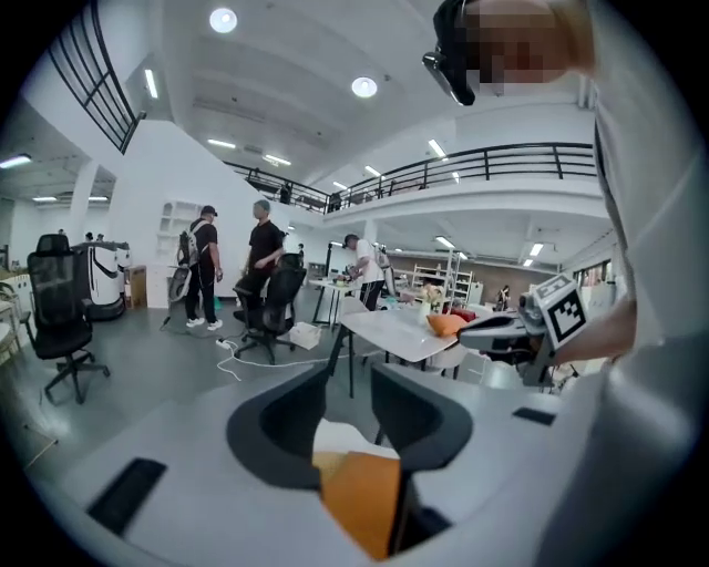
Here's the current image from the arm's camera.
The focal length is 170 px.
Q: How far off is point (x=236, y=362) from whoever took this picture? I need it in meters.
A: Roughly 1.380 m.
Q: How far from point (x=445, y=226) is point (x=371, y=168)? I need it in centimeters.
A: About 479.6 cm.
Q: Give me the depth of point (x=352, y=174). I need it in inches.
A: It's about 284.7 in away.
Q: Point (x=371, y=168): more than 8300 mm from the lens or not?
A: No
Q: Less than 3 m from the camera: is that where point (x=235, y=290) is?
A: Yes
